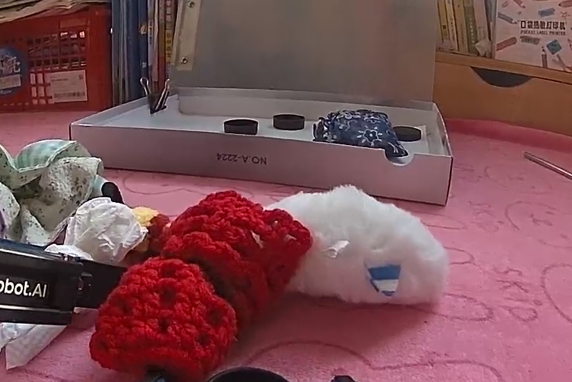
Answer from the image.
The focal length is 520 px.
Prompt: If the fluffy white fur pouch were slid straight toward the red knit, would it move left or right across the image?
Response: left

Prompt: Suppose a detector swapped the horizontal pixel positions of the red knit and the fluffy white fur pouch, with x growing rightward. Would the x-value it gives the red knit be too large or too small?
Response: too large

